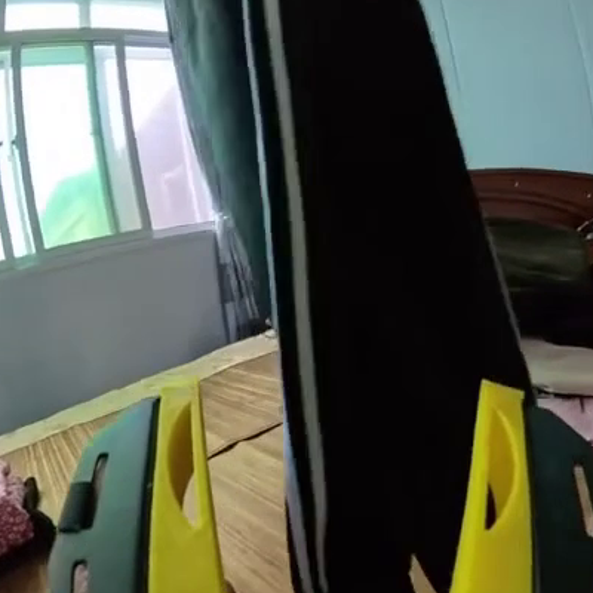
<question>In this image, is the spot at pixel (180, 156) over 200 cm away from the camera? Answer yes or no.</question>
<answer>yes</answer>
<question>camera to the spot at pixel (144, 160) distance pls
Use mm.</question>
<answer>about 2795 mm</answer>
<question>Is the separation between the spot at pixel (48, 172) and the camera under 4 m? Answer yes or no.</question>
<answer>yes</answer>
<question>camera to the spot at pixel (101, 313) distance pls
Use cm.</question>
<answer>about 243 cm</answer>
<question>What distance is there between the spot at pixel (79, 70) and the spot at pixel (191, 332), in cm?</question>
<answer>about 201 cm</answer>
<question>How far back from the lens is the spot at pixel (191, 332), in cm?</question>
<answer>about 285 cm</answer>
